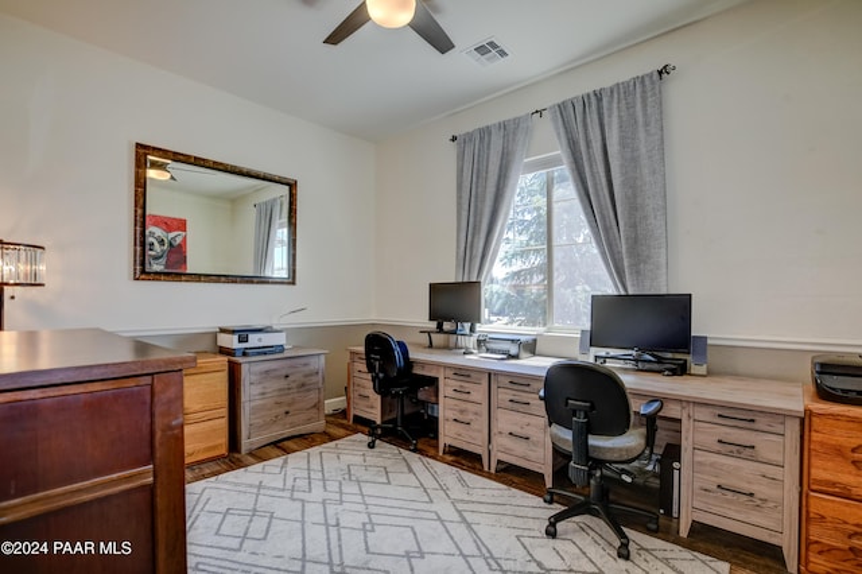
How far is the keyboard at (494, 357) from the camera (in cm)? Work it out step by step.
Opposite edges: (476, 355), (508, 358)
Real span ≈ 25.8 cm
Span in pixels = sqrt((508 - 476)^2 + (358 - 355)^2) = 32 px
Focal length ≈ 420 px
Distance from the camera = focal length * real span / span in pixels = 420 * 25.8 / 32 = 338.6 cm
